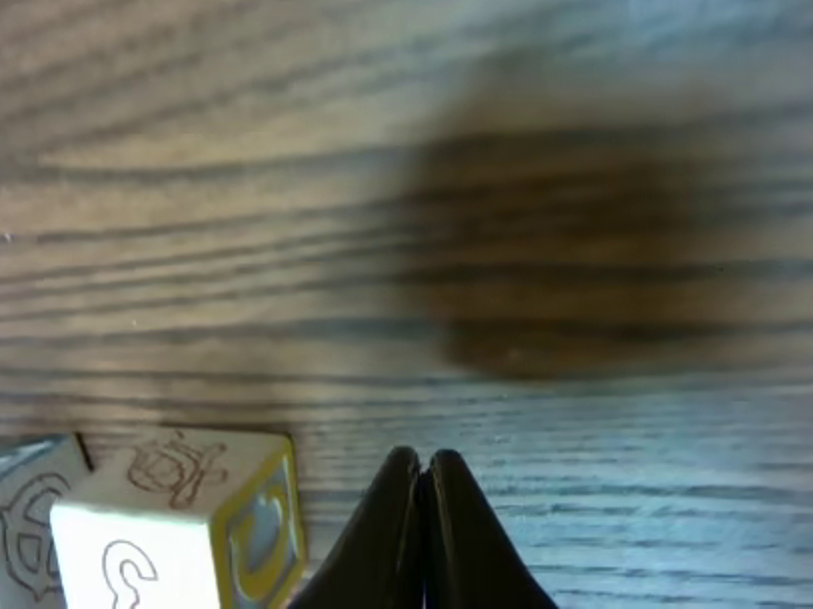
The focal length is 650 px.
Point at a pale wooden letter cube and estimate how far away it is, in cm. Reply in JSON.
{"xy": [176, 526], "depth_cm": 10.0}
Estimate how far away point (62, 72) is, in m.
0.124
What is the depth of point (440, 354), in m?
0.116
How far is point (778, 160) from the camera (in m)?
0.097
